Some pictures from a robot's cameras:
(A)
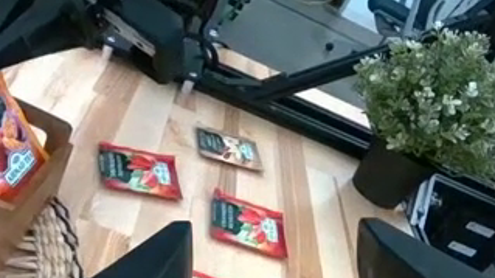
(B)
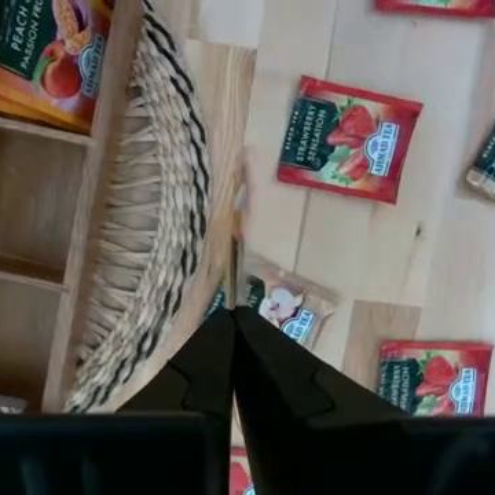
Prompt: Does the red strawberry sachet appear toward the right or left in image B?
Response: right

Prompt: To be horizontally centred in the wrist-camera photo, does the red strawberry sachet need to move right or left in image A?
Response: right

